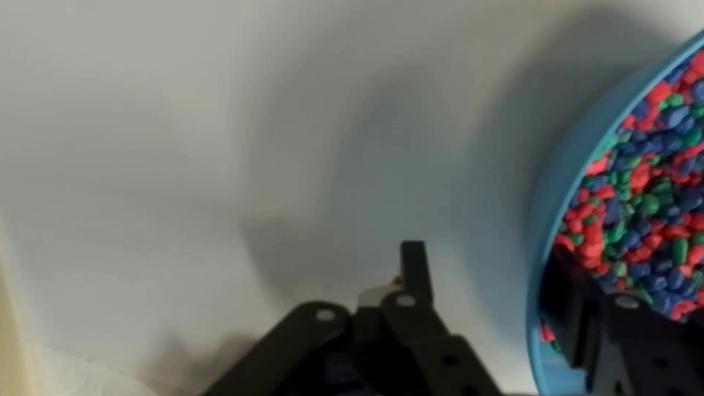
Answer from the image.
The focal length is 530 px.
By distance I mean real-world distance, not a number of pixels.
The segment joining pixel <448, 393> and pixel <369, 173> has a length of 12 centimeters.
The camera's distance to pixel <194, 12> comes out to 18 centimeters.
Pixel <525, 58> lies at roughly 20 centimeters from the camera.
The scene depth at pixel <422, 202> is 21 centimeters.
